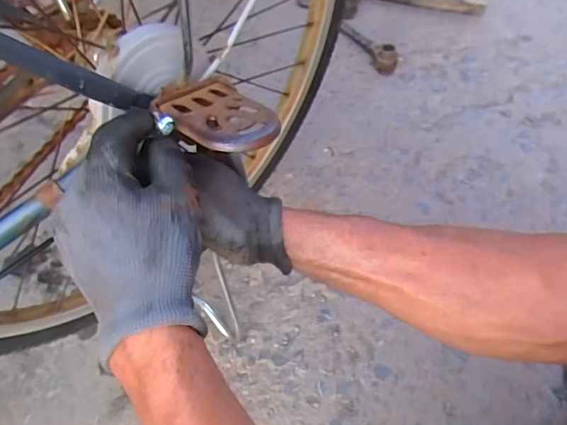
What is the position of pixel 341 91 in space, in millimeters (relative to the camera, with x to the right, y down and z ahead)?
(103, -216, 892)

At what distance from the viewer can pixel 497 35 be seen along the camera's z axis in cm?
99.2

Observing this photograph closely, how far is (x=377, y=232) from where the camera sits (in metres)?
0.37

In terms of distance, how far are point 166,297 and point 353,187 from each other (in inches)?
21.05

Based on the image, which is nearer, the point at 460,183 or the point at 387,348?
the point at 387,348

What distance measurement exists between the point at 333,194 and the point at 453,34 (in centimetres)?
46.3

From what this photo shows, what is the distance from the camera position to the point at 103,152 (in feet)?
0.96

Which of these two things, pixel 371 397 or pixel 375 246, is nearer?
pixel 375 246

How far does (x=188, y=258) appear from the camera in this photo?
0.29 m

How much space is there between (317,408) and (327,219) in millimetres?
304

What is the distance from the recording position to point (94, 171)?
0.28 meters

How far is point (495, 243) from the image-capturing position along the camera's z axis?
0.35m

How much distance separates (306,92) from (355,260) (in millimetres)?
316

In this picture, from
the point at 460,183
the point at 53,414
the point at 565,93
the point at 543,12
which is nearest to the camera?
the point at 53,414

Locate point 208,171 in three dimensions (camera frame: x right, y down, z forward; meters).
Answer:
(-0.057, -0.031, 0.378)

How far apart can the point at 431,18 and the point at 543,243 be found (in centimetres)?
78.7

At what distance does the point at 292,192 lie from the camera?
0.76m

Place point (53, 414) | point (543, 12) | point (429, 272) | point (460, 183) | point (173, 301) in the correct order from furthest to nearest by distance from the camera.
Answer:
point (543, 12) → point (460, 183) → point (53, 414) → point (429, 272) → point (173, 301)

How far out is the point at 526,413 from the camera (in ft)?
1.90

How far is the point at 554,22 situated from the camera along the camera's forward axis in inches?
40.20

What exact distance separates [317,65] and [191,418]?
0.47m

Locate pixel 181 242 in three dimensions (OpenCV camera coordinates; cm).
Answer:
(-6.0, 1.8, 28.5)
